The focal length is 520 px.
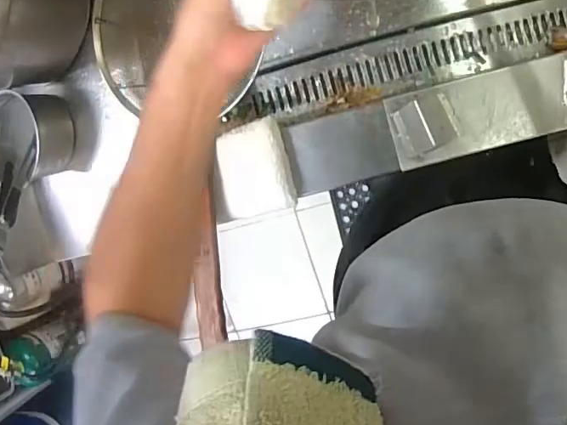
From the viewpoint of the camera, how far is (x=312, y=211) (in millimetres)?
1431

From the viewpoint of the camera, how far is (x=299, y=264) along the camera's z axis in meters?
1.452

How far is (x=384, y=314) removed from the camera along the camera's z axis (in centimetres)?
33.2

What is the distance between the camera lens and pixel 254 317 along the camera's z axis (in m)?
1.518

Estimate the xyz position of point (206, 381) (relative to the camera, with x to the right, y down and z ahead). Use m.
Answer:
(-0.034, 0.068, 0.202)

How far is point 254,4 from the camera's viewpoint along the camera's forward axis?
0.330 meters

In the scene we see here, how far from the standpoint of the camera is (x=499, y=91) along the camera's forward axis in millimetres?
494

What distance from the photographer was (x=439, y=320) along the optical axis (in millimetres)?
278

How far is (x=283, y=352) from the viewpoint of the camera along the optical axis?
191mm

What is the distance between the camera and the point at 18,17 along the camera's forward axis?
507 mm
